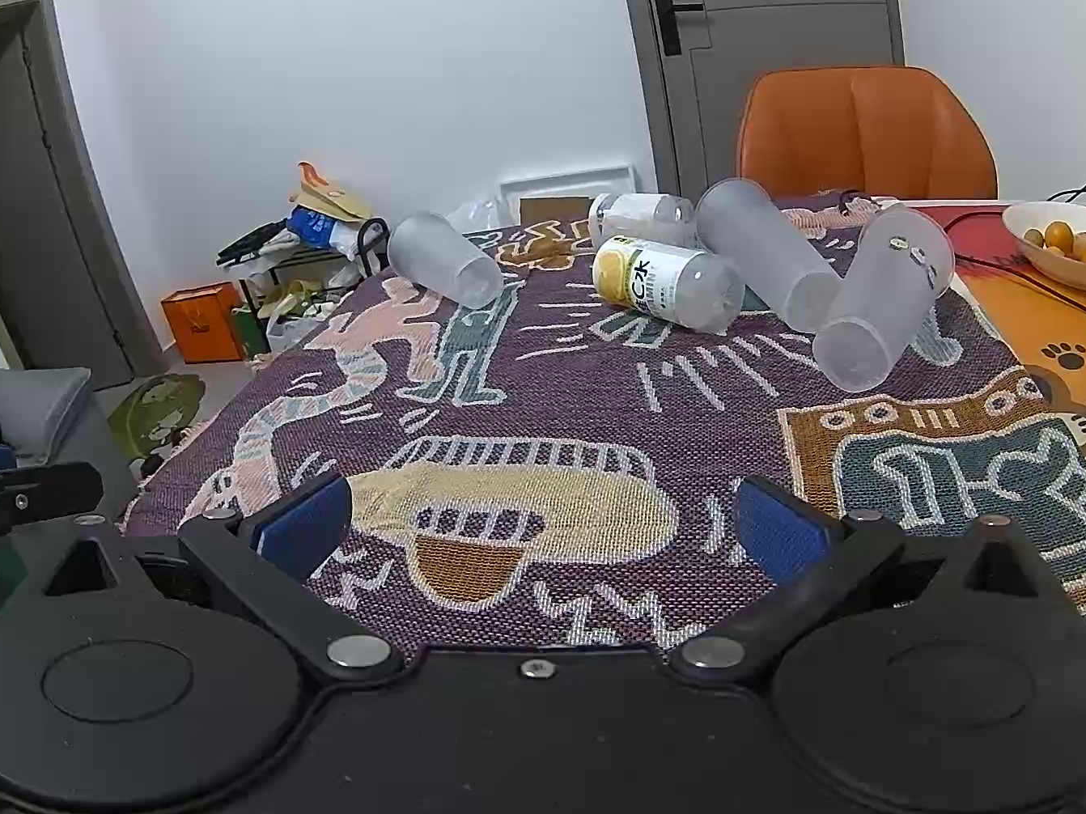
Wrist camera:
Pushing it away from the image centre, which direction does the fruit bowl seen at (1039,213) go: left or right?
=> right
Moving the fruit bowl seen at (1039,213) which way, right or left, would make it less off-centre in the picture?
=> left
